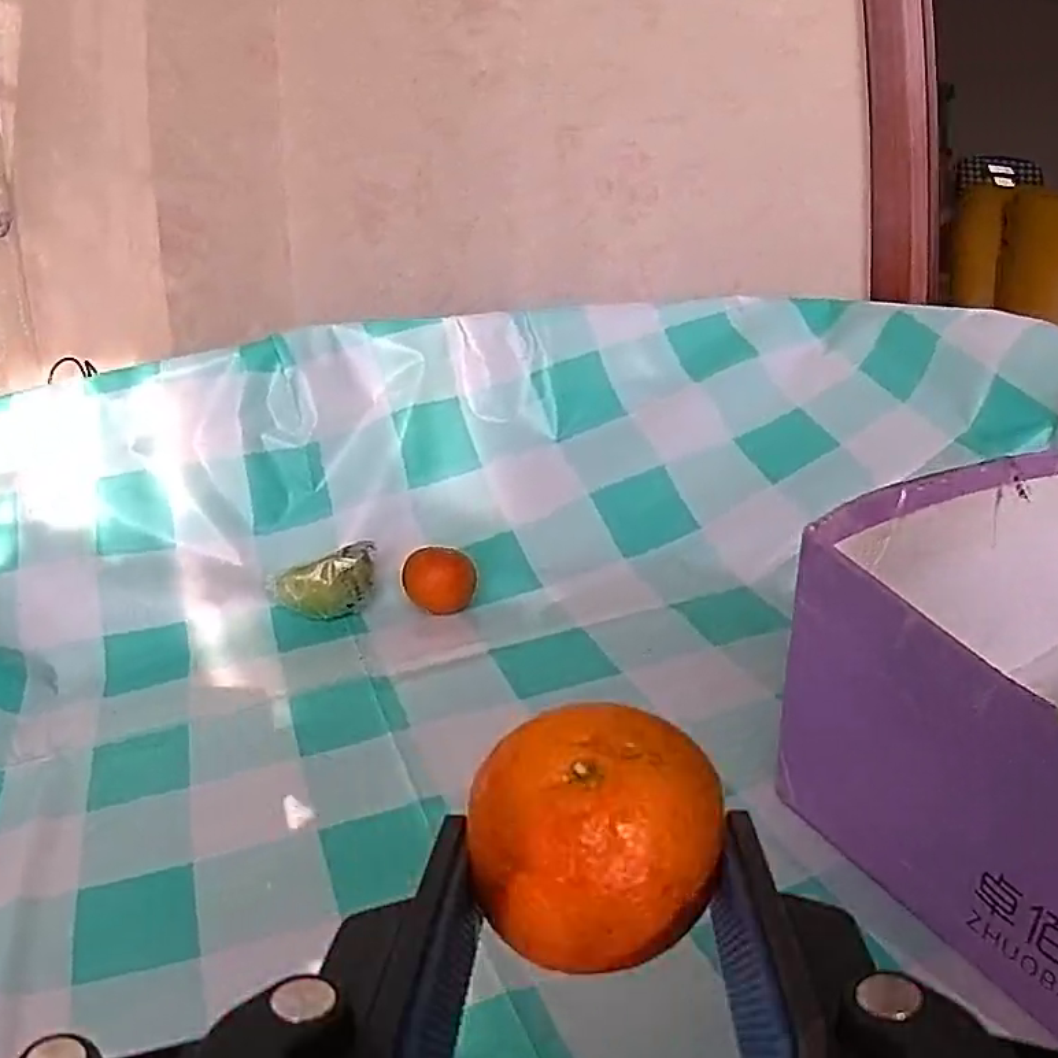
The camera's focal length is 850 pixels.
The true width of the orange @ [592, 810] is 0.033 m.
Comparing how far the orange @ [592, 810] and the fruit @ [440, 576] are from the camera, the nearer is the orange.
